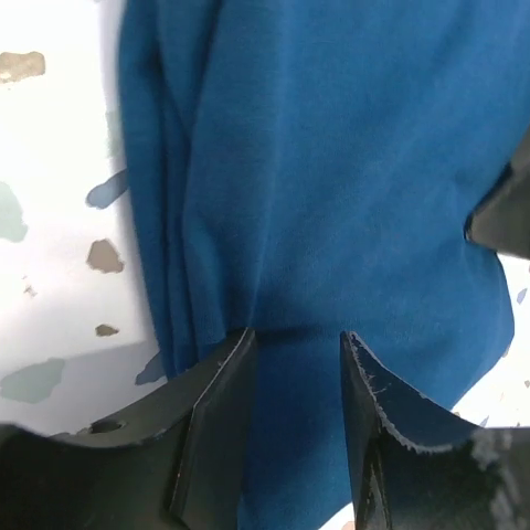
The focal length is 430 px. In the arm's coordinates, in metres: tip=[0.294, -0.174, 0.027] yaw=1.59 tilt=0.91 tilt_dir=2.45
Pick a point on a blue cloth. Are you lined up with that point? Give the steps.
Blue cloth: at (316, 142)
Where the gripper would land if it went straight down: (278, 331)
Offset right in the picture ≈ 0.013 m
Offset up in the picture ≈ 0.066 m
Picture right, in the arm's axes = (cos(yaw), sin(yaw)) = (cos(1.59), sin(1.59)) = (-0.019, 1.000)
Picture up, in the arm's axes = (-sin(yaw), cos(yaw)) = (-1.000, -0.019)
Move = offset right × picture right + offset up × picture up = 0.013 × (-0.019, 1.000) + 0.066 × (-1.000, -0.019) = (-0.066, 0.012) m
Target = tip + move = (0.294, -0.174) + (-0.066, 0.012) = (0.228, -0.162) m
Distance to move = √((-0.066)² + 0.012²) = 0.067 m
Lined up (within 0.02 m)? 0.067 ≥ 0.02, so no
